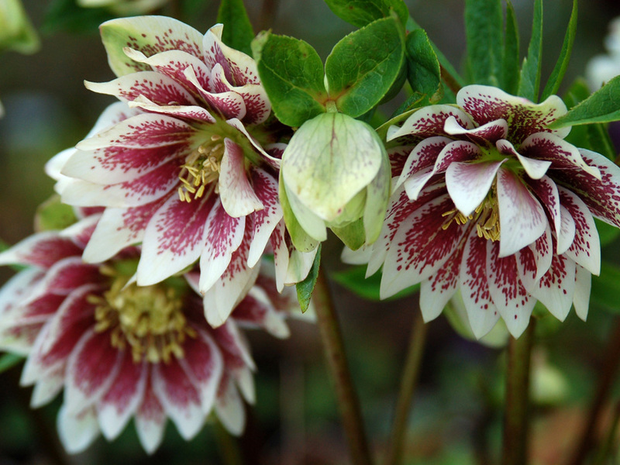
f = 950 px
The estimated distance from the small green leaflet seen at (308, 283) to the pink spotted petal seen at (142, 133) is 0.046 m.
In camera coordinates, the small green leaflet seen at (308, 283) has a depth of 0.179 m.
